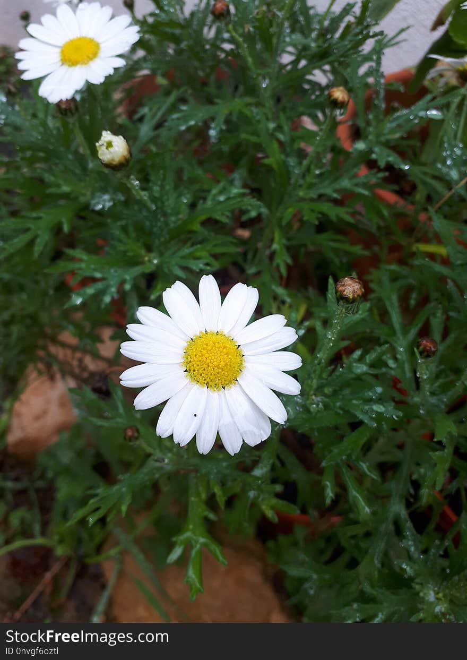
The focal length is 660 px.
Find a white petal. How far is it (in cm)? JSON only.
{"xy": [228, 427], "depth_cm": 15.5}
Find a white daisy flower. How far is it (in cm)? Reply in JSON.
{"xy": [211, 366], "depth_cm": 15.9}
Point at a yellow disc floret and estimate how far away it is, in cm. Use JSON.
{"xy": [213, 360], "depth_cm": 16.0}
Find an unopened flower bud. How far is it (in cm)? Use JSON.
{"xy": [113, 151], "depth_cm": 18.1}
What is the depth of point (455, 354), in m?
0.209
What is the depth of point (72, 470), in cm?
30.1
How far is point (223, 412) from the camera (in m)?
0.157
